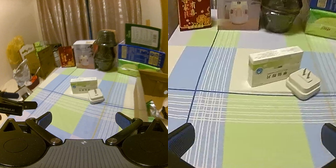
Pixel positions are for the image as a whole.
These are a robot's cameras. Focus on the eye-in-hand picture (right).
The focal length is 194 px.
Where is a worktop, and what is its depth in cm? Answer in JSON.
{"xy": [267, 146], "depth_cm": 30.5}
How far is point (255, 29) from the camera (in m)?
0.599
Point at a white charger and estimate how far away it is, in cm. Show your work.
Position in the image: (303, 85)
Edge pixels: (292, 73), (315, 94)
Size in pixels = √((315 − 292)² + (94 − 73)²) = 31 px
True size ≈ 6.7 cm
Distance = focal length × true size ÷ size in pixels = 194 × 6.7 ÷ 31 = 41.9 cm
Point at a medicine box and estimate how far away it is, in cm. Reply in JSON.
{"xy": [275, 66], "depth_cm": 39.6}
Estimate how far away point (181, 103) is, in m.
0.358
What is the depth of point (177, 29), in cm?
56.9
